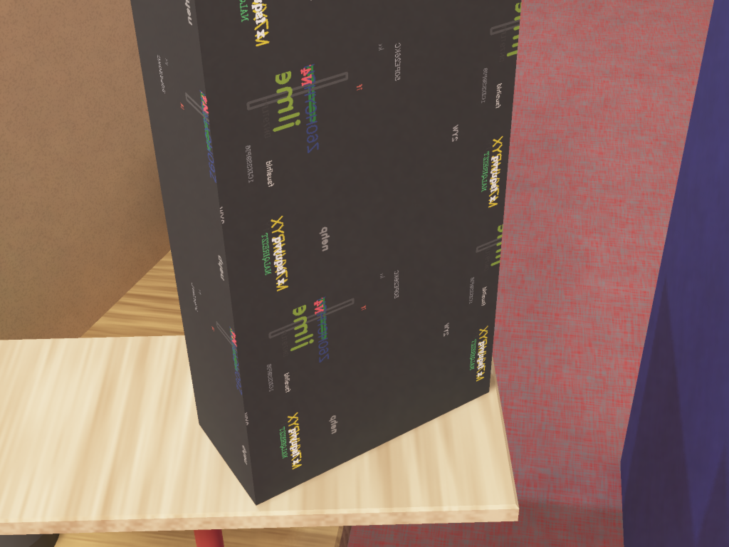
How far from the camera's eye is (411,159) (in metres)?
0.285

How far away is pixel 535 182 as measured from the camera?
6.853ft

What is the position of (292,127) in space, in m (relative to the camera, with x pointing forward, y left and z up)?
(0.257, 0.018, 0.036)

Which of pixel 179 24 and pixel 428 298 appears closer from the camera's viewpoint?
pixel 179 24

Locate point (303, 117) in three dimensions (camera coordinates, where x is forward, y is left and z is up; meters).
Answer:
(0.257, 0.015, 0.038)

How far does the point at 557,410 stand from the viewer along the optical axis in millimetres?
1592

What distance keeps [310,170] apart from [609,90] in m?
2.228

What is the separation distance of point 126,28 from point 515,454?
106.7 cm

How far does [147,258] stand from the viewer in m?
0.687

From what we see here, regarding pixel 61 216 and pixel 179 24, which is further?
pixel 61 216

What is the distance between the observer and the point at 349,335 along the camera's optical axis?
1.014ft

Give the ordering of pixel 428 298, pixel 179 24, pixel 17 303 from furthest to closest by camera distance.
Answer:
pixel 17 303, pixel 428 298, pixel 179 24

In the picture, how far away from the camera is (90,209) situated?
0.617m

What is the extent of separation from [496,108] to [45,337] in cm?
39.7

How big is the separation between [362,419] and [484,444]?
4.4cm

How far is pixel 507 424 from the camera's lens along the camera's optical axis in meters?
1.571

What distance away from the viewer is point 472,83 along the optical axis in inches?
11.11

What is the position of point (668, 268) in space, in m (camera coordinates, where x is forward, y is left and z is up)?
(1.222, -0.356, 0.006)

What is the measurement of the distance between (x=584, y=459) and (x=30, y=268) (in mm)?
1096

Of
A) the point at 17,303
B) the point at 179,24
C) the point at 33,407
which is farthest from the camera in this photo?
the point at 17,303

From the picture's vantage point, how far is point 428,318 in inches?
12.80

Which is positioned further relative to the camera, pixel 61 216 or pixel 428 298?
pixel 61 216

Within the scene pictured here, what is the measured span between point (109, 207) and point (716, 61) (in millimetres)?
662
